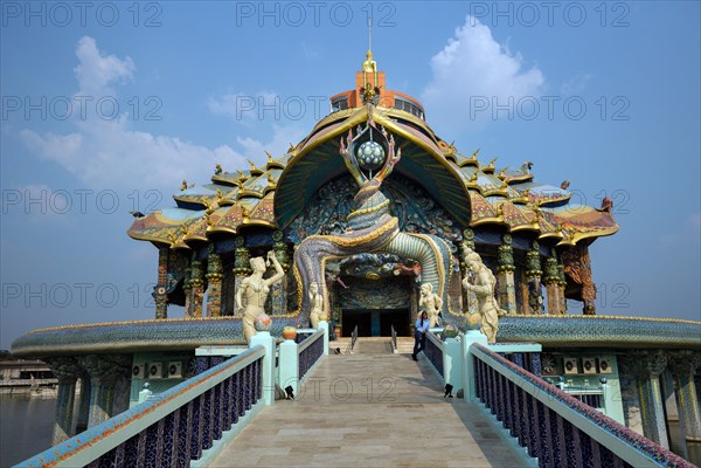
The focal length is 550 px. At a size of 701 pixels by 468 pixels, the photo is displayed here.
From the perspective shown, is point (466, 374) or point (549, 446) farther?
point (466, 374)

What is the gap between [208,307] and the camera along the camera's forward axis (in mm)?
23094

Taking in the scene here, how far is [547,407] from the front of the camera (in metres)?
4.64

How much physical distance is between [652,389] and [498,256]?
8.16 m

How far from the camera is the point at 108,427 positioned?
10.8 feet

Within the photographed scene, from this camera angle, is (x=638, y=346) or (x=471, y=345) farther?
(x=638, y=346)

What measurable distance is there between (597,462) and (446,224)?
18.8 metres

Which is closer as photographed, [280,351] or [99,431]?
[99,431]

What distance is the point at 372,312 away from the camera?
928 inches

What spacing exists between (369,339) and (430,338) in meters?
8.05

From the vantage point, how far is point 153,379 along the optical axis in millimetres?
16078

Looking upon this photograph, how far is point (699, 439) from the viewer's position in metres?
15.7

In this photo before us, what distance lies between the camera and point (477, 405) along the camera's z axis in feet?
24.1

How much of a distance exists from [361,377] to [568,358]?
7.94 metres

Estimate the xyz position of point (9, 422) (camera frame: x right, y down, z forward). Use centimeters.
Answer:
(-1689, 936, 2717)

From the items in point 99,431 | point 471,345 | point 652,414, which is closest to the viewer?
point 99,431

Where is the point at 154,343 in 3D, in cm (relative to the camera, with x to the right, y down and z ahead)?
(-536, 299, 1502)

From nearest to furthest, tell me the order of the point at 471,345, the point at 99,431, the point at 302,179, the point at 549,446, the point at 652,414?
the point at 99,431
the point at 549,446
the point at 471,345
the point at 652,414
the point at 302,179

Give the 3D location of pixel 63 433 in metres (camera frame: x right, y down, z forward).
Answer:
(-8.85, 6.15, 16.91)

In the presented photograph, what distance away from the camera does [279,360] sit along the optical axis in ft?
29.0

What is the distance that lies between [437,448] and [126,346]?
40.1 ft

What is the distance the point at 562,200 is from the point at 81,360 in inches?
869

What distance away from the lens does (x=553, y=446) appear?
448cm
